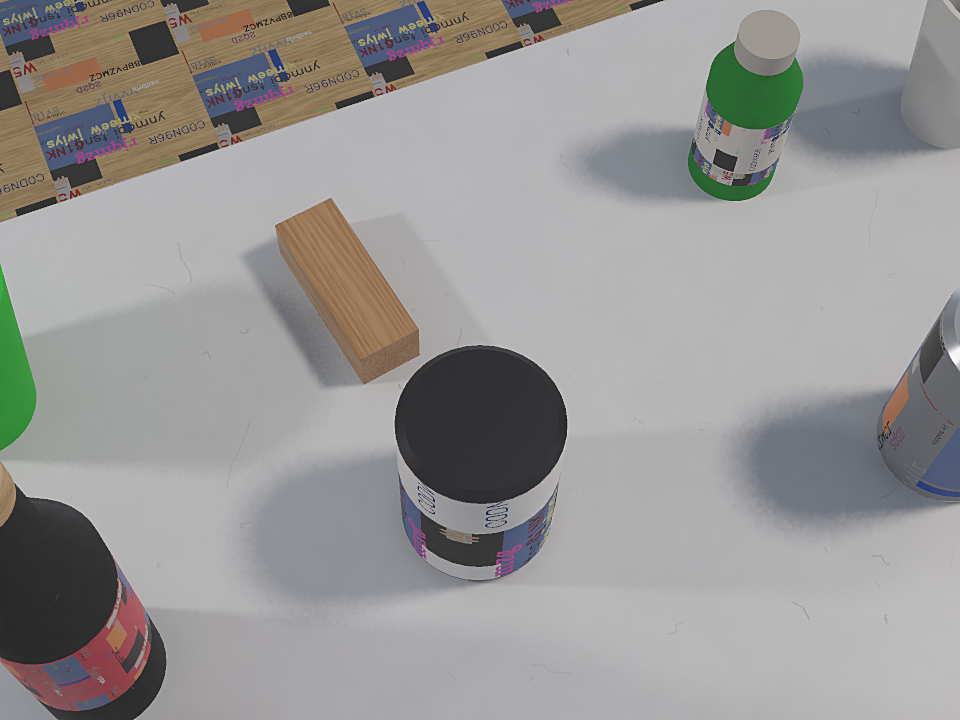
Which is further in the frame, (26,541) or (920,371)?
(920,371)

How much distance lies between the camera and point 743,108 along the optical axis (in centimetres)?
75.3

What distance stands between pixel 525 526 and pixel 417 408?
0.076 meters

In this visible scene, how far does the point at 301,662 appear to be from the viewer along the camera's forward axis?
706 millimetres

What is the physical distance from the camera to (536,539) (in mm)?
705

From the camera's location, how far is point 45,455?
75.1 centimetres

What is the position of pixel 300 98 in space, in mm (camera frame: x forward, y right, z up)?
(1931, -229, 334)

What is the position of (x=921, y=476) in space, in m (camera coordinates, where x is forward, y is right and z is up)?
(0.730, 0.213, -0.056)

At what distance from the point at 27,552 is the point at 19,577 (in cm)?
1.3

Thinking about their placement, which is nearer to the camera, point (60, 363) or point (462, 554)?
point (462, 554)

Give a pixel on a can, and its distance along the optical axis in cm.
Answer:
(479, 460), 63.4 cm

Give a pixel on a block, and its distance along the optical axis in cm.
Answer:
(348, 291), 76.2 cm

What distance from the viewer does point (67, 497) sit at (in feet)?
2.431

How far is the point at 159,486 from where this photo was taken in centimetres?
74.4

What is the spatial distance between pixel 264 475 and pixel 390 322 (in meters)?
0.098

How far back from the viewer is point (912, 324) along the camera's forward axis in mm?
792

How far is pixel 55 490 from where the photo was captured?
743 millimetres

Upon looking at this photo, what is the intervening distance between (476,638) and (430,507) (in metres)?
0.092

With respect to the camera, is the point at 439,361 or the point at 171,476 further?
the point at 171,476
